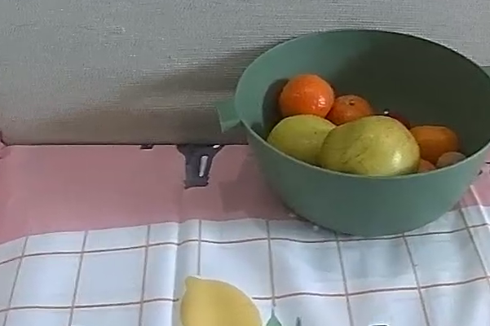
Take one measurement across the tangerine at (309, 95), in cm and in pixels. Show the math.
Actual size ~ 4.5 cm
Edges: (279, 95), (334, 95)
Size in pixels = 334 - 279 = 55 px
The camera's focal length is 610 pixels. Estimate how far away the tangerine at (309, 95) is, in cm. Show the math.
Distance from the camera = focal length * actual size / size in pixels = 610 * 4.5 / 55 = 49.9 cm
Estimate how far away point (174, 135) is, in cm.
54.8
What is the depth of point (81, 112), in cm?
54.4
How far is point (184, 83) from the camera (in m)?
0.525
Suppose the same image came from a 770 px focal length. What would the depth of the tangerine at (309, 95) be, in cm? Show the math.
Distance from the camera = focal length * actual size / size in pixels = 770 * 4.5 / 55 = 63.0 cm
